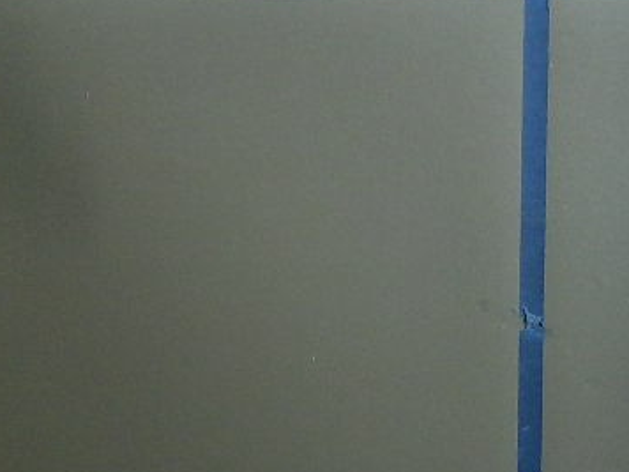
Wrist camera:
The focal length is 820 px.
Q: Not the pixel distance, the real one: how far is the surface at 219,15 from the surface at 170,446 (centimetres)? Digits only.
A: 17.1
Q: How far away does the surface at 280,448 sit from the point where this was shot (centimetres)? Digits only.
A: 33.3
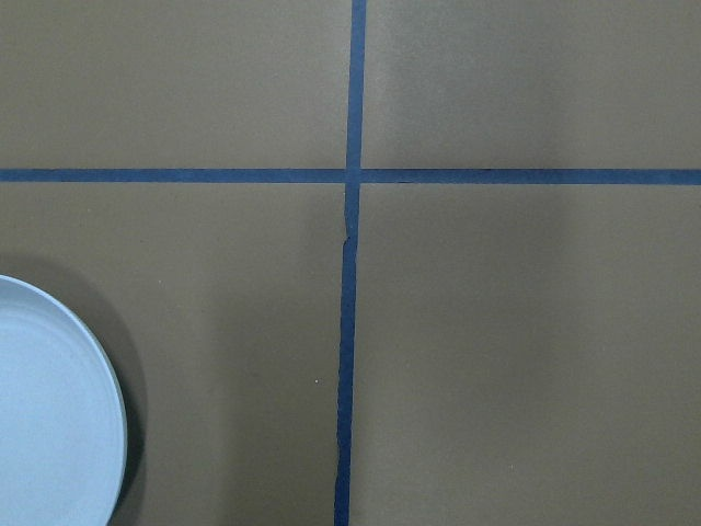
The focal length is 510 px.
Q: Not the pixel distance, the real one: how far is the surface at 586,312 from the surface at 618,233 (centimetres)? Digits only.
A: 5.5
Q: How far away does the surface at 586,312 sit from the point where this was shot (centimetres)? Digits only.
A: 32.9
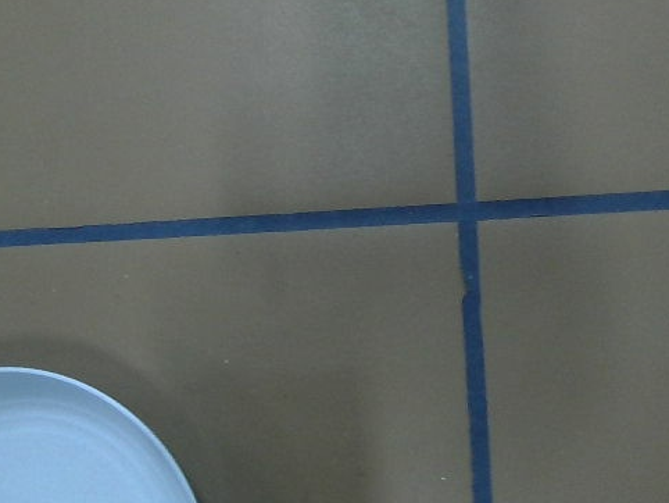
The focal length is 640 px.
Q: Not the pixel distance, the real one: how far is the surface at 195,303 from the surface at 478,420 (centimetres)? Digits only.
A: 16.8
Q: How far away does the surface at 404,168 sit from the point where this was shot (centimetres)? Digits only.
A: 35.8
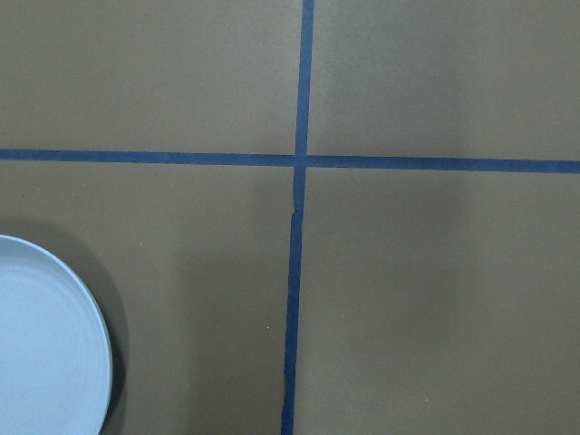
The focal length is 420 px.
Q: Not the pixel distance, the real one: how far is the surface at 536,135 from the surface at 545,37 (centimetres)? Digits only.
A: 8.3
Q: How far away does the surface at 536,135 sit from the point where this was shot (centimetres)? Digits only.
A: 34.0
